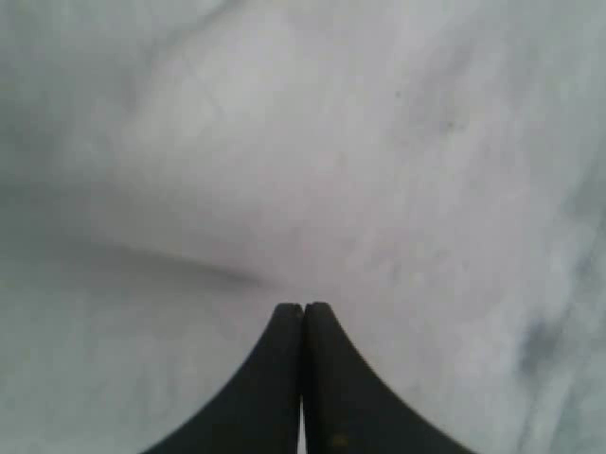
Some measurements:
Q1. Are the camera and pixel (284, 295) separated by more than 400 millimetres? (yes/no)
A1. no

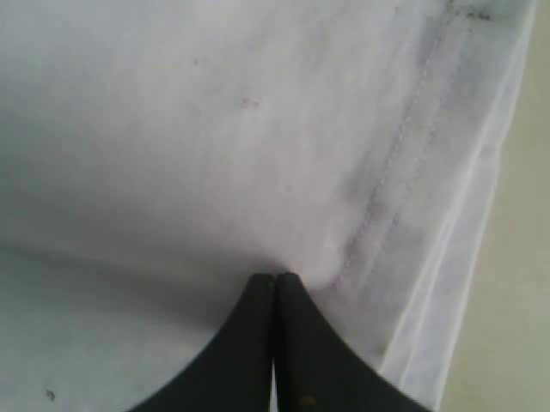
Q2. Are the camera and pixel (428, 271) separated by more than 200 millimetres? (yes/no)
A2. no

